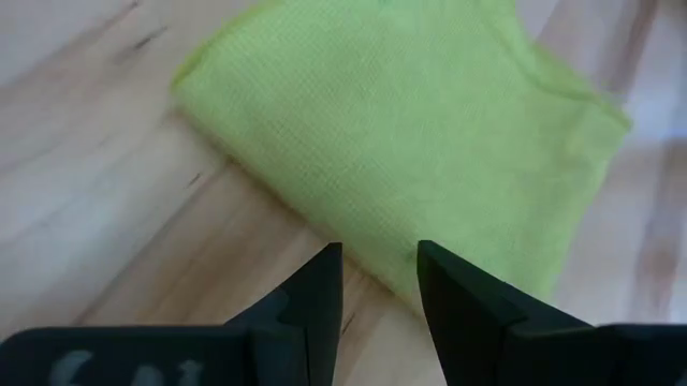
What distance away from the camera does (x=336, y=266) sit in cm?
8.8

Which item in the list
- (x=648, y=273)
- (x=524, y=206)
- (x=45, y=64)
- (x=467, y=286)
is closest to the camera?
(x=467, y=286)

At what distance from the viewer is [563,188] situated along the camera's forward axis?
16.0 cm

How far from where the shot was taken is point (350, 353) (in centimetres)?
11.7

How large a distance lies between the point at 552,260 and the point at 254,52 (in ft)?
0.470

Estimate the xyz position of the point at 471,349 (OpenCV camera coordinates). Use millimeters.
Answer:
(25, 31, 70)

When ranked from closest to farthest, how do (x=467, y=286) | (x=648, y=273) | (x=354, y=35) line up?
(x=467, y=286) < (x=354, y=35) < (x=648, y=273)

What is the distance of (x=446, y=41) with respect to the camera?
152 millimetres

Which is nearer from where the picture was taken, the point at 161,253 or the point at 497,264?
the point at 161,253

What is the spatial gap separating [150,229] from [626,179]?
26.2cm

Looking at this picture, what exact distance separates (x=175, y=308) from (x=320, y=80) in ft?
0.273

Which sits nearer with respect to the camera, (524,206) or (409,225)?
(409,225)

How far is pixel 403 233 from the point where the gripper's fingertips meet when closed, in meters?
0.017

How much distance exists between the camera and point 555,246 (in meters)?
0.151

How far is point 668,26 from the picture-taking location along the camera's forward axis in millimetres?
292

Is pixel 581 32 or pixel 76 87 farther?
pixel 581 32

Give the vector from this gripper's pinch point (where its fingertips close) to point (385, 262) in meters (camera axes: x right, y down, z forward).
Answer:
(0.004, 0.004, 0.012)

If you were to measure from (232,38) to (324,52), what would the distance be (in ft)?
0.101

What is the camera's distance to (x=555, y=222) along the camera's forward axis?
0.506 ft

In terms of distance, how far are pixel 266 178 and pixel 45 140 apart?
58 millimetres

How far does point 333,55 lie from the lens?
0.122 metres

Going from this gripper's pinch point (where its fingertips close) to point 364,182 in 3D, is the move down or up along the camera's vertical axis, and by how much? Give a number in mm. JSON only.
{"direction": "up", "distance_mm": 24}

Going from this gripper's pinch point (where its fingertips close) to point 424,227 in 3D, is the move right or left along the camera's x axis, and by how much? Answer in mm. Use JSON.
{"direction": "right", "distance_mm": 18}

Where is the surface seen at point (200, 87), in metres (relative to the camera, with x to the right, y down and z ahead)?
(-0.043, -0.033, 0.103)

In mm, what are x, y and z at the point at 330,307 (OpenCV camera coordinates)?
(-4, 24, 77)

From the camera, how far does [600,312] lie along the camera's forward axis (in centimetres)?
18.1

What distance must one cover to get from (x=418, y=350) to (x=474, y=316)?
7.0cm
